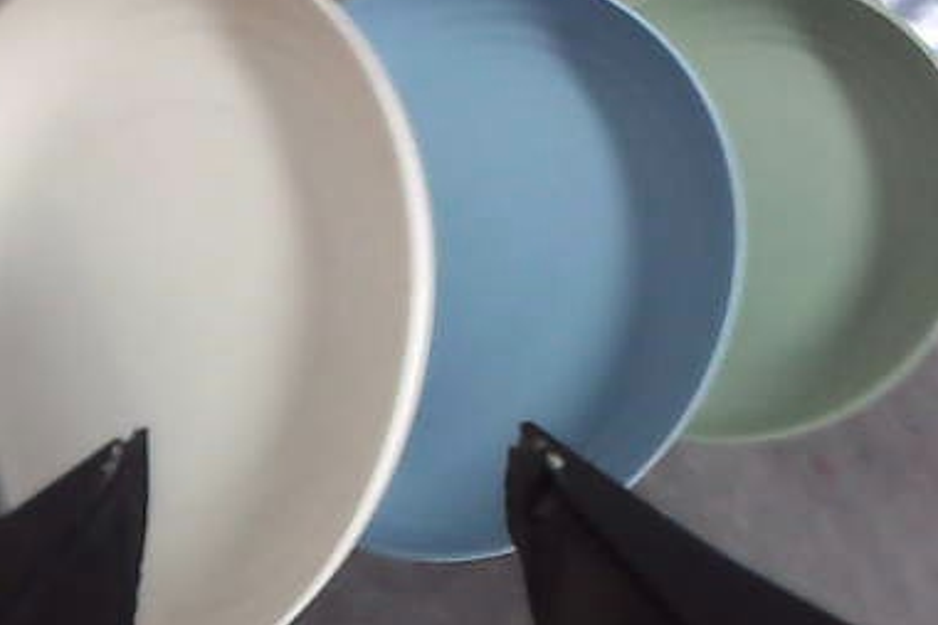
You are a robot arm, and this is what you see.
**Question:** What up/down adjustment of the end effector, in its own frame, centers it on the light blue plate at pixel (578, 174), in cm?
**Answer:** The gripper should go 4.0 cm down.

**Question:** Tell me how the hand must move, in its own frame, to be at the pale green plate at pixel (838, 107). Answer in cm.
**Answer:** Shift 20.8 cm to the right, 4.0 cm down and 34.0 cm forward.

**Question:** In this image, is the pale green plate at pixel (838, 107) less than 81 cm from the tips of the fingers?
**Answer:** Yes.

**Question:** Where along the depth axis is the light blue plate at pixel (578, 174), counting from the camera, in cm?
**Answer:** It's 37.7 cm away.

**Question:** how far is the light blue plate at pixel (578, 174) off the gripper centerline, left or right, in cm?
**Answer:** It's 8.3 cm to the right.

